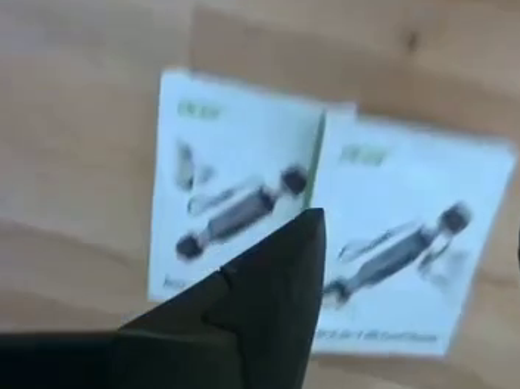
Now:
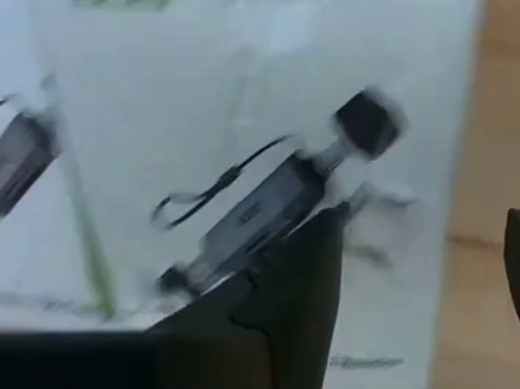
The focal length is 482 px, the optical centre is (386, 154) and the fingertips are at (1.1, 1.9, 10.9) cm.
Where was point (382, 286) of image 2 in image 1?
[439, 295]
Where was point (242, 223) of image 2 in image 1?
[381, 261]
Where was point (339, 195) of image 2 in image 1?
[432, 250]
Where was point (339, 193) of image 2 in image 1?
[432, 250]
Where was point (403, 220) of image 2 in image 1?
[458, 264]
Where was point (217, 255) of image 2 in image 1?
[363, 276]
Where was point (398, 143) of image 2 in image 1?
[466, 229]
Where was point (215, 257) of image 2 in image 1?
[362, 276]
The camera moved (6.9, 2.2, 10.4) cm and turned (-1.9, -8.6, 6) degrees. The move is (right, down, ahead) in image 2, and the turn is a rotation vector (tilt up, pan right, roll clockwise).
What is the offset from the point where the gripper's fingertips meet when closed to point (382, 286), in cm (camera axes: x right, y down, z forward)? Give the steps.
Match in image 1: (439, 295)
Lens distortion: small
With the camera's turn undone = (439, 295) rotated by (1.9, 8.6, -6) degrees = (527, 272)
Shift in x = 527 − 382 = 145 px
Pixels from centre = 527 − 386 = 141 px
Depth = (focal length × move right − pixels from centre × move ahead) / shift = (482 × 6.9 − 141 × 10.4) / 145 = (3325.8 − 1466.4) / 145 = 1859.4 / 145 = 12.8 cm
Right of the camera = (x − centre x) × depth / focal length = (382 − 386) × 12.8 / 482 = -0.1 cm
Down from the camera = (y − centre y) × depth / focal length = (286 − 154) × 12.8 / 482 = 3.5 cm
Offset = (right, down, depth) − fingertips = (-0.1, 3.5, 12.8) − (1.1, 1.9, 10.9) = (-1.2, 1.6, 1.9) cm
Would closing now pinch that exact spot? no
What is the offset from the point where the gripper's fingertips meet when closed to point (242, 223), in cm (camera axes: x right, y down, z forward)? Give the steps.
Match in image 1: (381, 261)
Lens distortion: small
With the camera's turn undone = (381, 261) rotated by (1.9, 8.6, -6) degrees = (464, 242)
Shift in x = 464 − 242 = 222 px
Pixels from centre = 464 − 386 = 78 px
Depth = (focal length × move right − pixels from centre × move ahead) / shift = (482 × 6.9 − 78 × 10.4) / 222 = (3325.8 − 811.2) / 222 = 2514.6 / 222 = 11.3 cm
Right of the camera = (x − centre x) × depth / focal length = (242 − 386) × 11.3 / 482 = -3.4 cm
Down from the camera = (y − centre y) × depth / focal length = (223 − 154) × 11.3 / 482 = 1.6 cm
Offset = (right, down, depth) − fingertips = (-3.4, 1.6, 11.3) − (1.1, 1.9, 10.9) = (-4.5, -0.3, 0.4) cm
Would closing now pinch that exact spot? maybe
